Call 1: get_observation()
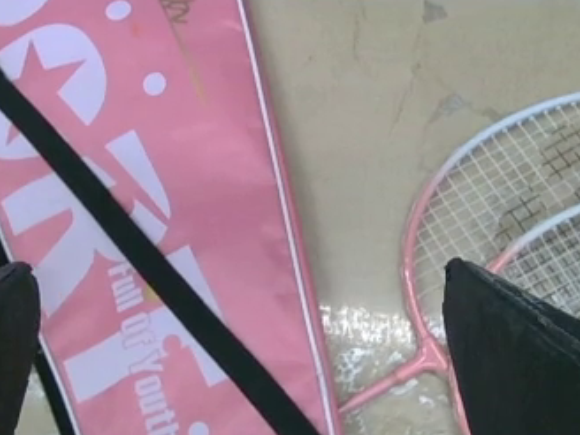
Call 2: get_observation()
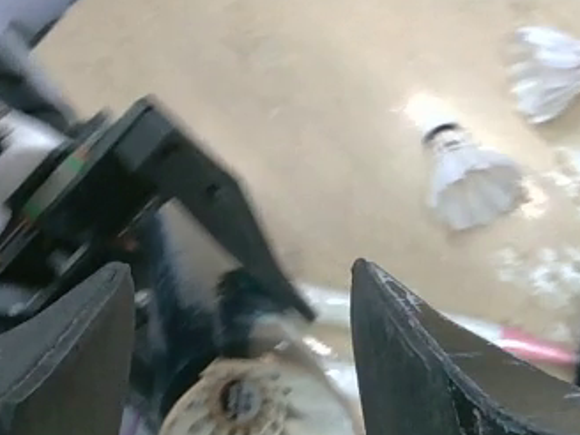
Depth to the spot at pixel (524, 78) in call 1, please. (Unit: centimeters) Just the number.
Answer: 45.6
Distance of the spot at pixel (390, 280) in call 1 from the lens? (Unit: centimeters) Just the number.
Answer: 43.1
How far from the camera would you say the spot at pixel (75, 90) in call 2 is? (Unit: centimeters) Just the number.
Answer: 70.3
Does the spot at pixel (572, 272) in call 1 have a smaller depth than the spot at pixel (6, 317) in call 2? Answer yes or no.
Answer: no
